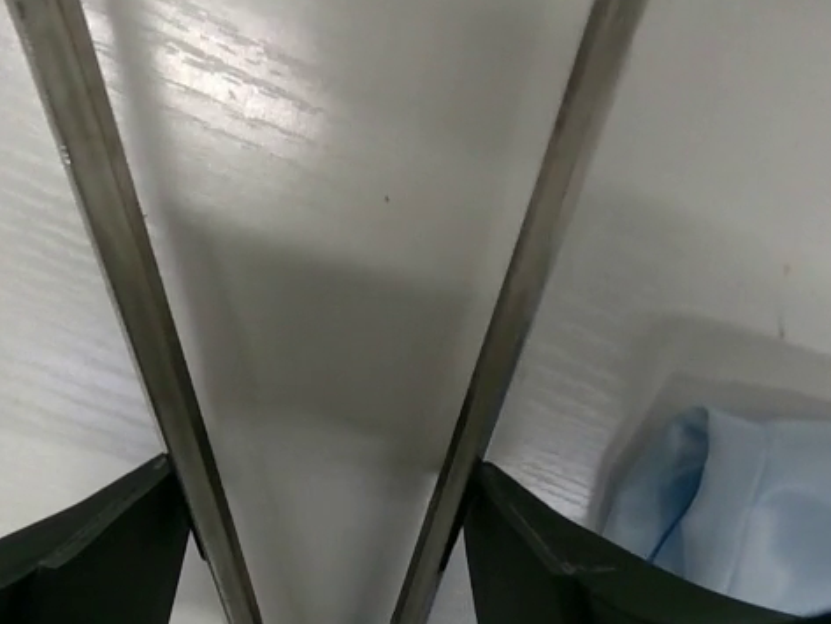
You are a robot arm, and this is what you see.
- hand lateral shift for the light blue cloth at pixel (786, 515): Right 89 millimetres.
